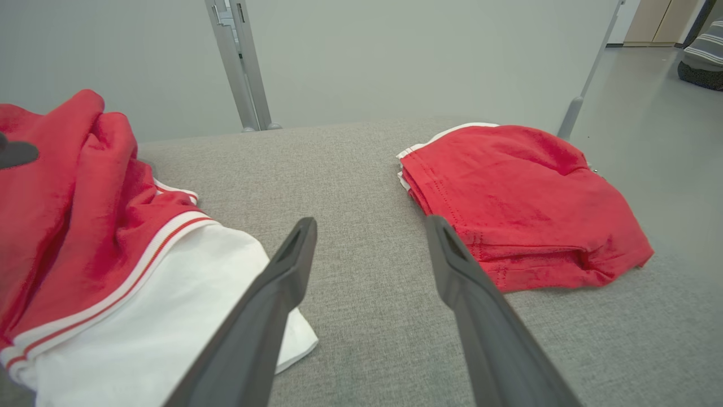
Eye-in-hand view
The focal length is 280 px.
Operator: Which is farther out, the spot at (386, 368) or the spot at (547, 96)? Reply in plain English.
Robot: Of the spot at (386, 368) and the spot at (547, 96), the more remote from the camera is the spot at (547, 96).
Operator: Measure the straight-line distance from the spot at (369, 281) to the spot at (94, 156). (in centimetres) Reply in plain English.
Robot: As the crow flies, the spot at (369, 281) to the spot at (94, 156) is 24.0 centimetres.
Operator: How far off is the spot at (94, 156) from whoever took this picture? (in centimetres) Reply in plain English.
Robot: The camera is separated from the spot at (94, 156) by 21.4 centimetres.
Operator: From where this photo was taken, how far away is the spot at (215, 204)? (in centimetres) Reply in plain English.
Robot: The distance from the camera to the spot at (215, 204) is 24.7 centimetres.
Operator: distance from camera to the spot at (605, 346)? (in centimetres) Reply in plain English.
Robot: From where the picture was taken, the spot at (605, 346) is about 15.5 centimetres away.
